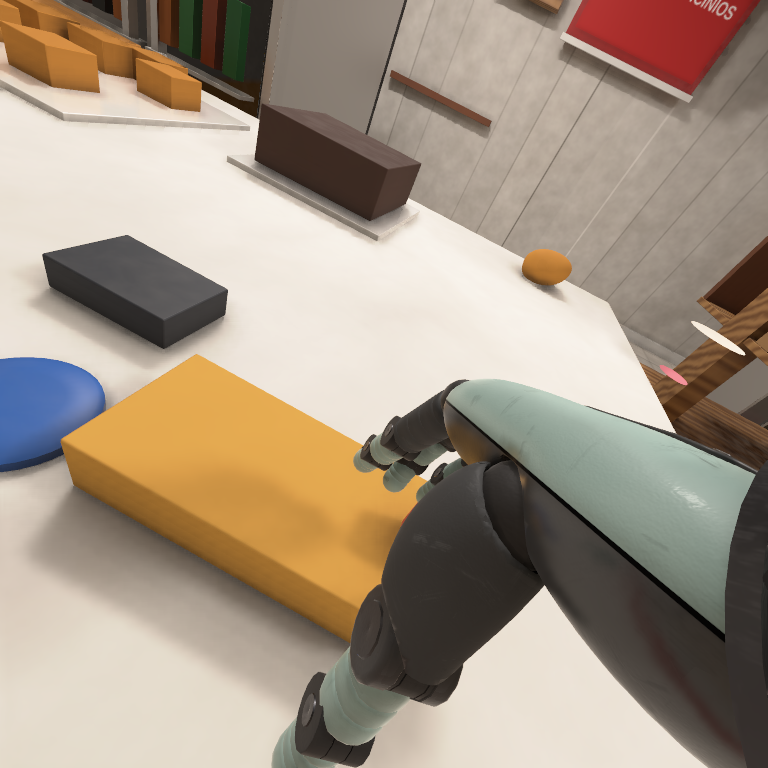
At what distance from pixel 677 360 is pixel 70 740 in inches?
188.94

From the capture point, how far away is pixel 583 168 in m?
3.207

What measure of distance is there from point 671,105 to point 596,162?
57.1 cm

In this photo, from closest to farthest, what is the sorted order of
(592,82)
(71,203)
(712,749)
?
1. (712,749)
2. (71,203)
3. (592,82)

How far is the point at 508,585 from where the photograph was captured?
0.227 ft

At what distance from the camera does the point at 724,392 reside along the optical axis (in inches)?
105.91

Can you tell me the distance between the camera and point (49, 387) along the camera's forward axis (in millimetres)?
264

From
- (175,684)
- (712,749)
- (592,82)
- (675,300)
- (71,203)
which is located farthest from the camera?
(675,300)

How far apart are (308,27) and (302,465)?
1.883 m

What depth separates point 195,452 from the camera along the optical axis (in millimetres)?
232

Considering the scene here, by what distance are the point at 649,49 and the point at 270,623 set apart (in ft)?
13.411

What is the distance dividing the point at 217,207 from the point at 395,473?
61.5cm

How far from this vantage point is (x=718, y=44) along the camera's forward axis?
253.3 centimetres

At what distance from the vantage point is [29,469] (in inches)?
9.20

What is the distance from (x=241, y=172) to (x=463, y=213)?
338.0cm

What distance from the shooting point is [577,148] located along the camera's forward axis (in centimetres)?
314.8

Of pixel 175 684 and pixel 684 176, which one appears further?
pixel 684 176

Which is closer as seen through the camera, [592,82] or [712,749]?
[712,749]

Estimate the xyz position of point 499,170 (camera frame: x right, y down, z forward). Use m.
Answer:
(1.091, -2.017, 3.409)

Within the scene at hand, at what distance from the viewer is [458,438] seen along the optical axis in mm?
102

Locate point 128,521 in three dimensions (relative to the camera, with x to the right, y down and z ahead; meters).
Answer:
(-0.165, 0.089, 0.233)

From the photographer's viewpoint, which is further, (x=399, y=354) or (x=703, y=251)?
(x=703, y=251)

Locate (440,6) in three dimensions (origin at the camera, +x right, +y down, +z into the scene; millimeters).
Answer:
(462, -3088, 2951)
